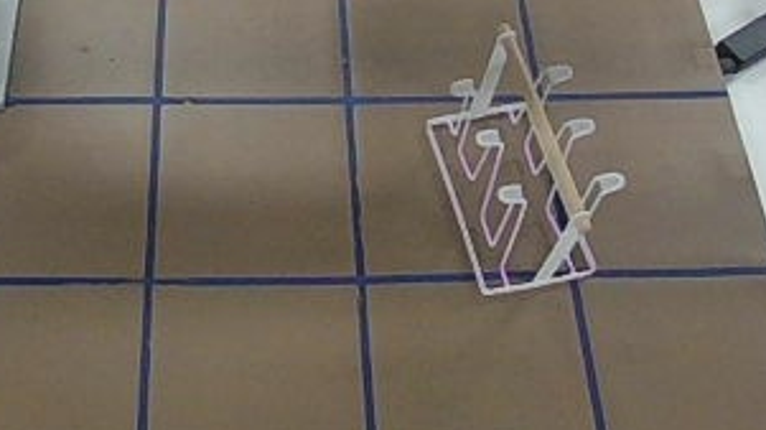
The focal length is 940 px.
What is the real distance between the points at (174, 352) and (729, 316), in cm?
61.1
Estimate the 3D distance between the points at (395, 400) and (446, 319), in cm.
10.9
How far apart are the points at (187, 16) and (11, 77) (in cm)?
24.2
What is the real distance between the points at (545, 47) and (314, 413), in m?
0.566
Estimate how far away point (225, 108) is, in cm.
117.7
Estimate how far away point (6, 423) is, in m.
0.987
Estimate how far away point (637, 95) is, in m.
1.180
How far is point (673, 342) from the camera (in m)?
1.022
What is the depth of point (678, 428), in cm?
97.6
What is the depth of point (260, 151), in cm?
114.7
